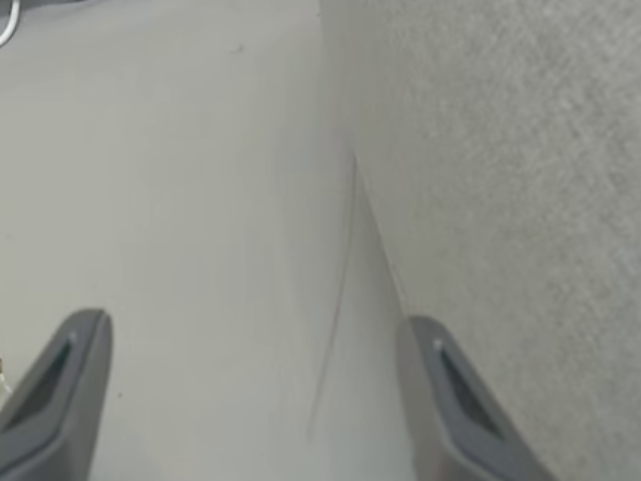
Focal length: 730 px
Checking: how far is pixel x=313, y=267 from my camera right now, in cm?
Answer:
Roughly 50.6 centimetres.
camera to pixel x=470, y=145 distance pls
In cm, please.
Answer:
About 18.5 centimetres.
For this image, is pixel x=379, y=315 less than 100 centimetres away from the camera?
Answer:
Yes
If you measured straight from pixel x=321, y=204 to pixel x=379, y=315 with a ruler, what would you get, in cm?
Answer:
About 10.3 centimetres.
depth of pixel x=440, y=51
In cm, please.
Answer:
Pixel x=440, y=51 sits about 20.1 centimetres away.
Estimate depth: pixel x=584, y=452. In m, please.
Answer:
About 0.142 metres.
